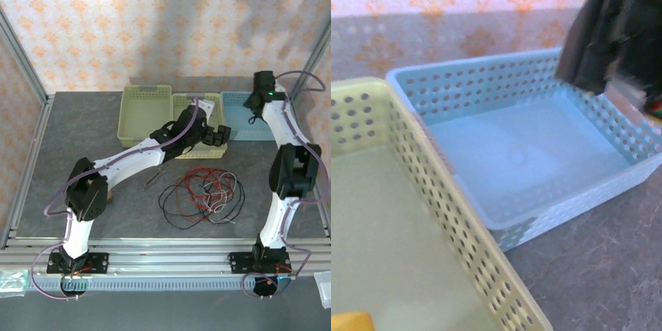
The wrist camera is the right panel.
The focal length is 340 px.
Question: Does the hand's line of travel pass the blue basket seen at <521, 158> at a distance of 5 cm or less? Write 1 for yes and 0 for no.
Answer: 0

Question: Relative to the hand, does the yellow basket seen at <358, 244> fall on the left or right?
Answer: Left

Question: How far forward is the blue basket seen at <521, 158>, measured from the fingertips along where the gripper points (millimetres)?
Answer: 344 mm

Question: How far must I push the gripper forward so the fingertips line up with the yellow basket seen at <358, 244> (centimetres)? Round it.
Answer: 19 cm

